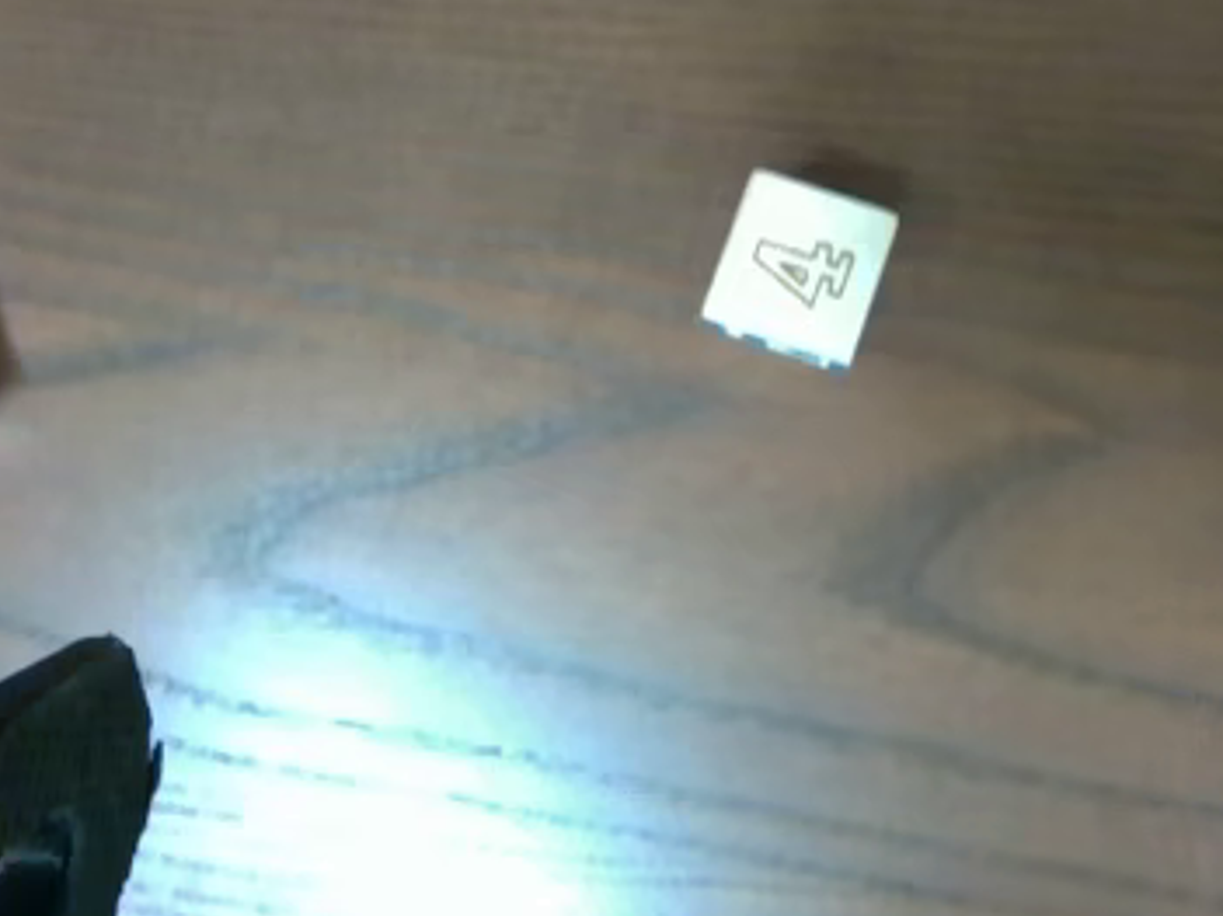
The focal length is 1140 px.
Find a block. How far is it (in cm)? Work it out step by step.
Position in the image: (810, 238)
Edges: (771, 350), (827, 192)
Size in pixels = √((827 − 771)² + (350 − 192)²) = 168 px
True size ≈ 3.2 cm
Distance = focal length × true size / size in pixels = 1140 × 3.2 / 168 = 21.7 cm
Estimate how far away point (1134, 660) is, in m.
0.23
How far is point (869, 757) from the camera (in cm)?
23.2
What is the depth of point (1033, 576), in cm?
23.3
